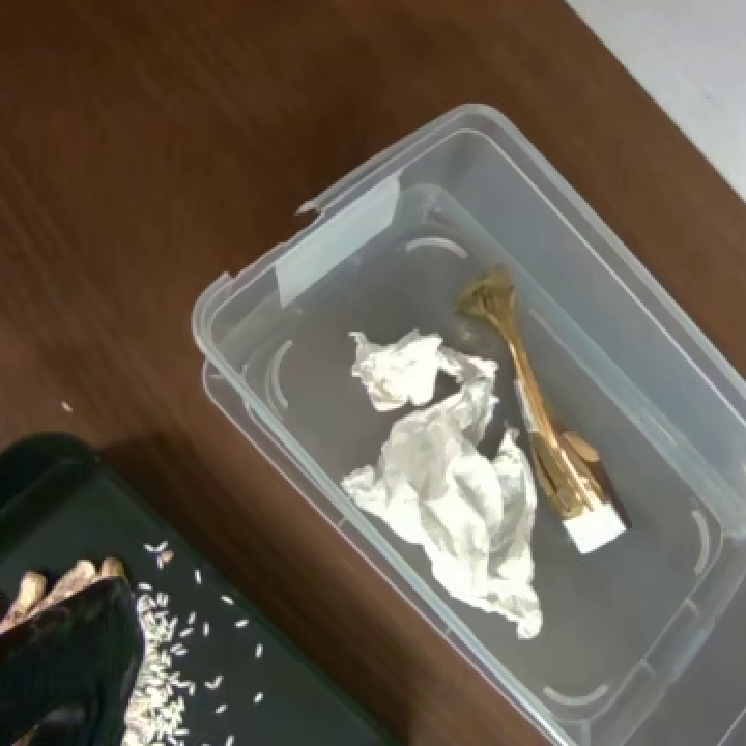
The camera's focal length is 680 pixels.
(1) Along the direction of approach, how far does the black tray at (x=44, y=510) lie ahead of the tips? Round it. Say it as you would aloud.
Solution: Twenty centimetres.
(2) What's the horizontal offset of the black tray from the tool tip in this view? Round it. Say it as you would aloud.
Solution: Left: twenty-one centimetres.
